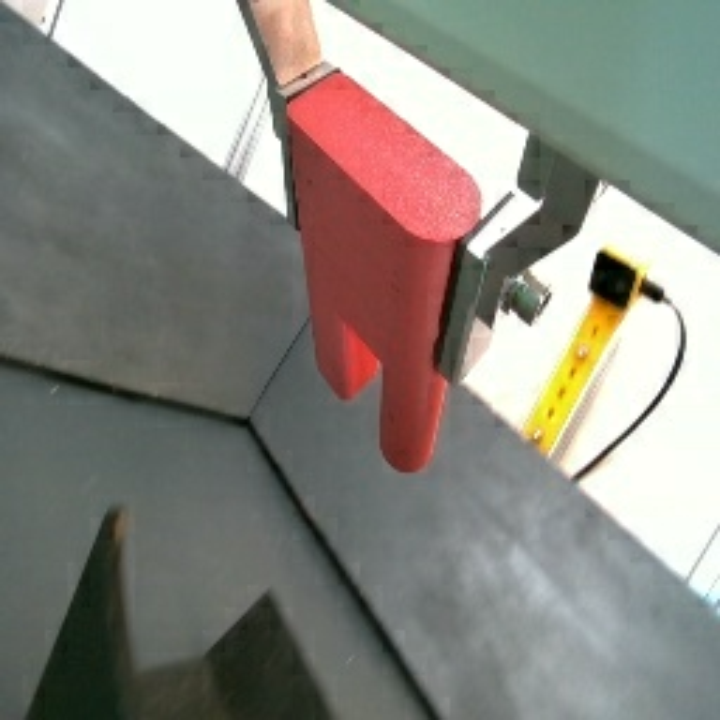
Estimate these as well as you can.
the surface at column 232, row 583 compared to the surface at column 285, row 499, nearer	The surface at column 232, row 583
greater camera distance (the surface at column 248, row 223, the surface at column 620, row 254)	The surface at column 248, row 223
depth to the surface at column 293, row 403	47.2 centimeters
